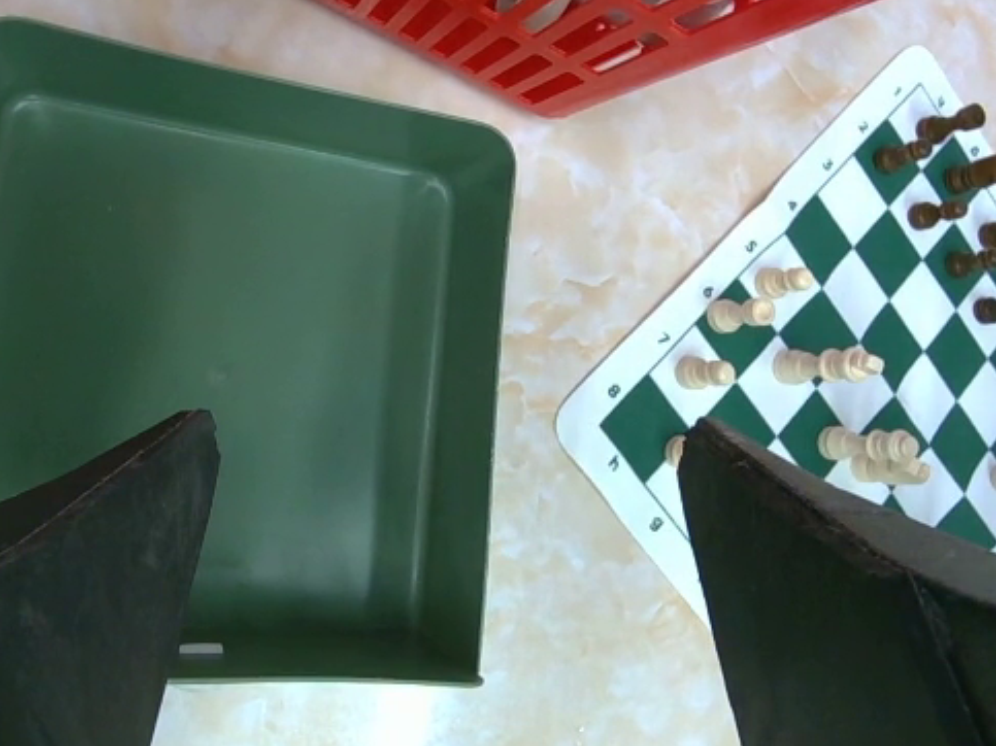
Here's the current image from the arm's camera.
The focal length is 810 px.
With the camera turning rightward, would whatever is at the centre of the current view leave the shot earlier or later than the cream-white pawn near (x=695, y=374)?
earlier
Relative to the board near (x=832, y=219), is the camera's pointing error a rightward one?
no
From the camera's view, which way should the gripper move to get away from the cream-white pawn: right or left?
left
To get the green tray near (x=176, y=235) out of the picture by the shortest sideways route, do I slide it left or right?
left
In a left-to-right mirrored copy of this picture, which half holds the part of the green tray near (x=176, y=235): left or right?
right
